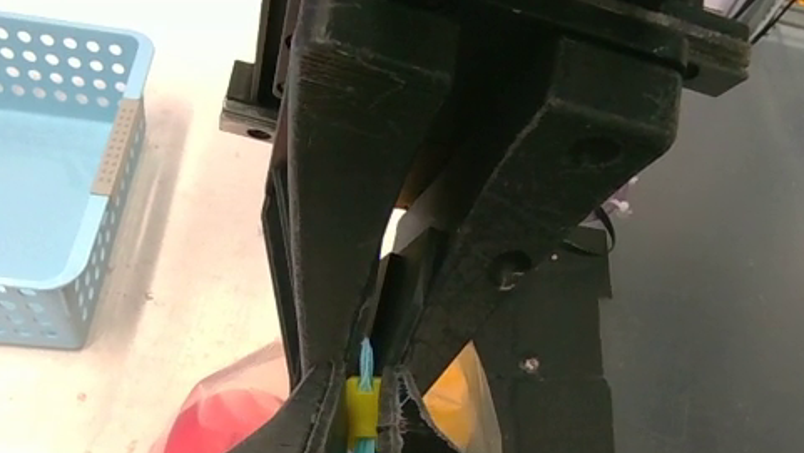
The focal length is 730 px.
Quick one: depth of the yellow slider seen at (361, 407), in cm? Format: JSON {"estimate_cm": 13.7}
